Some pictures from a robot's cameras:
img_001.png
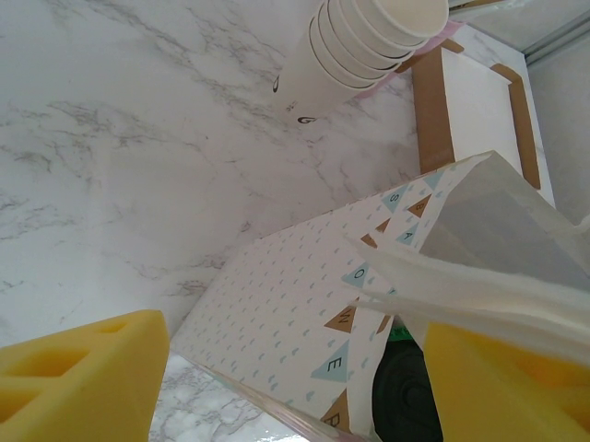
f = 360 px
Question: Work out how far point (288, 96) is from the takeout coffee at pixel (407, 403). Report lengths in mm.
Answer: 305

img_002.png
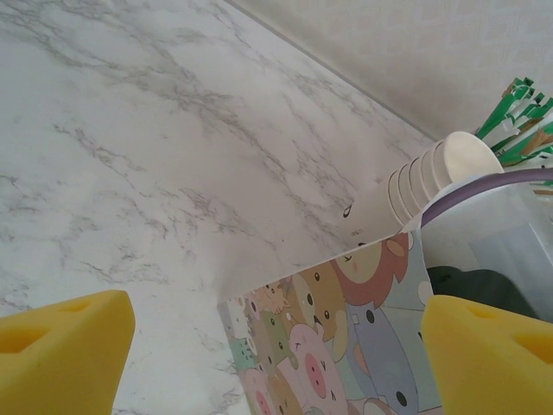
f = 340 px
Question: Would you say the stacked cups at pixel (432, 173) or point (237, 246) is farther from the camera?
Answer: point (237, 246)

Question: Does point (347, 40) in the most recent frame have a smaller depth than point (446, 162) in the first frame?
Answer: No

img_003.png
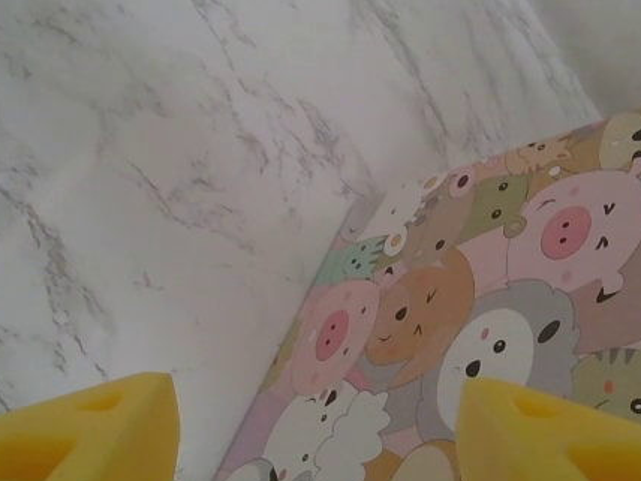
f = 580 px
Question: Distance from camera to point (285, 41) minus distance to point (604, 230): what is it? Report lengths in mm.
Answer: 151

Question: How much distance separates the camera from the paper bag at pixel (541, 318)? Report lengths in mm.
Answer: 209

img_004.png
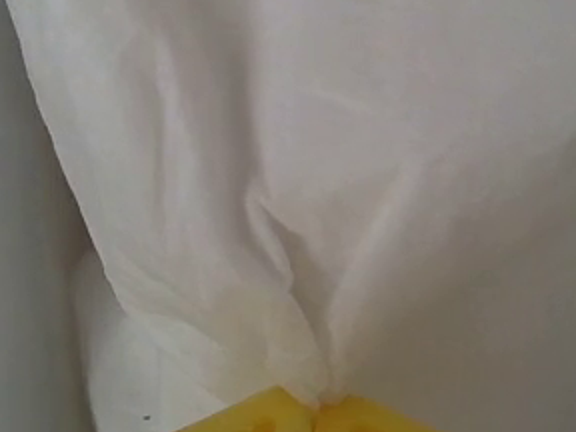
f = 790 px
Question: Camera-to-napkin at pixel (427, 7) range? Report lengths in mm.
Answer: 93

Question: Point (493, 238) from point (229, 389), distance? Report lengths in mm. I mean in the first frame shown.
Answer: 260

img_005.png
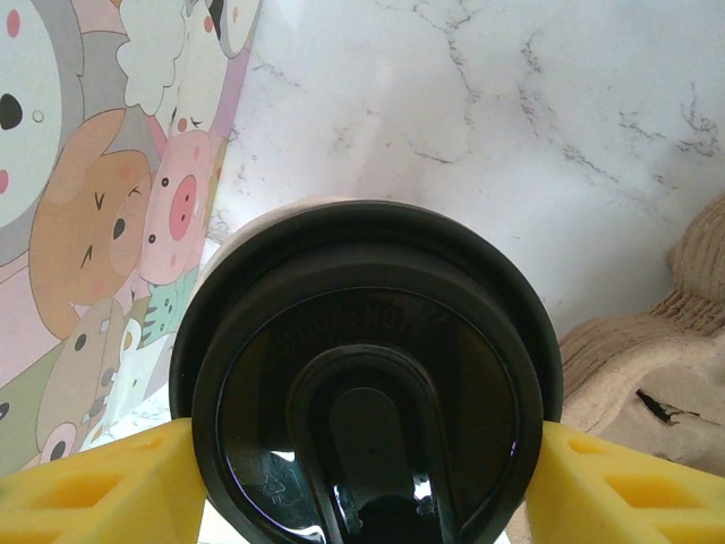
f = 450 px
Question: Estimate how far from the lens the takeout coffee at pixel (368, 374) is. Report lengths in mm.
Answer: 84

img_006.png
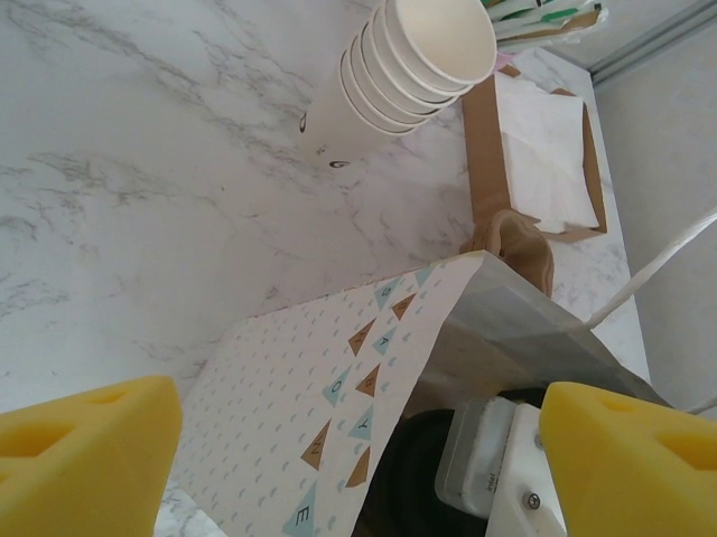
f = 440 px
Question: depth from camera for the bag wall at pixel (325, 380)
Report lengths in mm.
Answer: 177

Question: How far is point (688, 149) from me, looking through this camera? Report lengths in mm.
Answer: 723

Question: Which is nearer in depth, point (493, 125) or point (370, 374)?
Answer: point (370, 374)

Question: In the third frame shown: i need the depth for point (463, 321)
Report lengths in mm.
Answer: 236

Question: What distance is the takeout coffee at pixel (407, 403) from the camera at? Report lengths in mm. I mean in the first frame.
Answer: 249

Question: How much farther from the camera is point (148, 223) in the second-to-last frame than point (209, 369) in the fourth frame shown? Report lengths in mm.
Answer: 91

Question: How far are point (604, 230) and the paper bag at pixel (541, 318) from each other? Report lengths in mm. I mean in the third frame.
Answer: 41

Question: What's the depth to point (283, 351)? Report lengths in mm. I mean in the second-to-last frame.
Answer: 84

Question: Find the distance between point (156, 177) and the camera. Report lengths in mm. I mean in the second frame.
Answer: 373

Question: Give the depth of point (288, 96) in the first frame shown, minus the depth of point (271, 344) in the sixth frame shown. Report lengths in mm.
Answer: 128

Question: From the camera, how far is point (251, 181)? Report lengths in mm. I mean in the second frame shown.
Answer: 430

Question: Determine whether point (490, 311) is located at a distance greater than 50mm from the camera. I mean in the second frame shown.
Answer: Yes

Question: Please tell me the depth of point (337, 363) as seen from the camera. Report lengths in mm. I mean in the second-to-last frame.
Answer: 83

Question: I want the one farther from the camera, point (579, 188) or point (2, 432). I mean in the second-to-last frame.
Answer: point (579, 188)

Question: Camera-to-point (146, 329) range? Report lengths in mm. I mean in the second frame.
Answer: 316

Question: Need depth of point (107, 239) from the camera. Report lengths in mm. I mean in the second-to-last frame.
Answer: 147

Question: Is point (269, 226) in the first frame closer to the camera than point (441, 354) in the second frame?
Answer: No

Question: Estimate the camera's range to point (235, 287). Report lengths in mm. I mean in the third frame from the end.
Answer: 75

